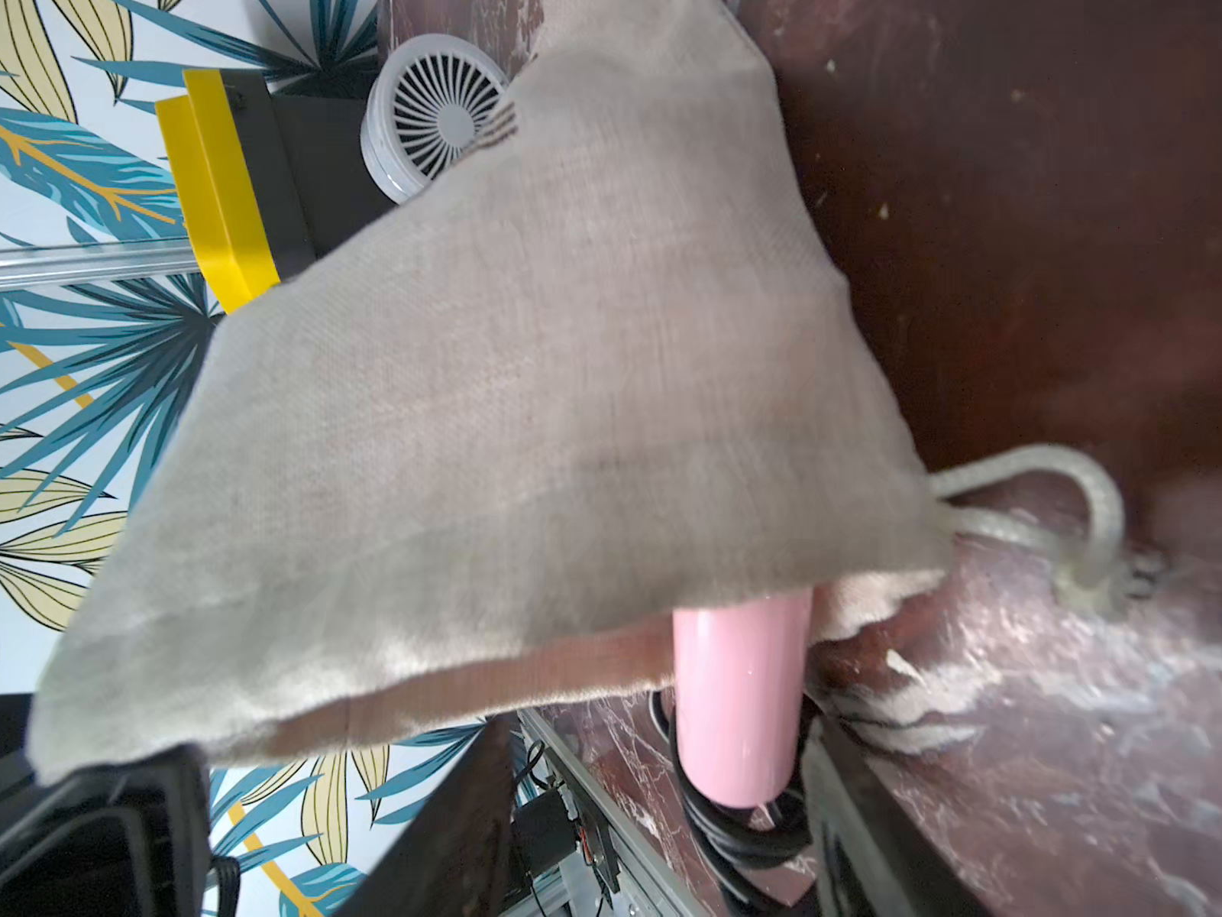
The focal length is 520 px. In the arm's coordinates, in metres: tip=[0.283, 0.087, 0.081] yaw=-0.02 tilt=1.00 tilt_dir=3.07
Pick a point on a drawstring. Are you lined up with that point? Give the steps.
Drawstring: at (1093, 575)
Going straight down, the gripper lands at: (768, 678)
Error right in the image ≈ 0.033 m
Error up in the image ≈ 0.027 m
Image right, in the arm's axes = (cos(yaw), sin(yaw)) = (cos(-0.02), sin(-0.02)) = (1.000, -0.020)
Image up, in the arm's axes = (-sin(yaw), cos(yaw)) = (0.020, 1.000)
Move = error right * image right + error up * image up = 0.033 * (1.000, -0.020) + 0.027 * (0.020, 1.000) = (0.034, 0.026) m
Target = tip + move = (0.283, 0.087) + (0.034, 0.026) = (0.317, 0.113) m
Distance to move = sqrt(0.034^2 + 0.026^2) = 0.043 m
Lined up (within 0.02 m)? 0.043 >= 0.02, so no
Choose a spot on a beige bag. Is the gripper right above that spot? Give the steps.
Beige bag: at (554, 422)
Going straight down, the gripper lands at: (768, 678)
Error right in the image ≈ -0.019 m
Error up in the image ≈ 0.055 m
Image right, in the arm's axes = (cos(yaw), sin(yaw)) = (cos(-0.02), sin(-0.02)) = (1.000, -0.020)
Image up, in the arm's axes = (-sin(yaw), cos(yaw)) = (0.020, 1.000)
Move = error right * image right + error up * image up = -0.019 * (1.000, -0.020) + 0.055 * (0.020, 1.000) = (-0.018, 0.055) m
Target = tip + move = (0.283, 0.087) + (-0.018, 0.055) = (0.265, 0.142) m
Distance to move = sqrt((-0.018)^2 + 0.055^2) = 0.058 m
Lined up (within 0.02 m)? 0.058 >= 0.02, so no
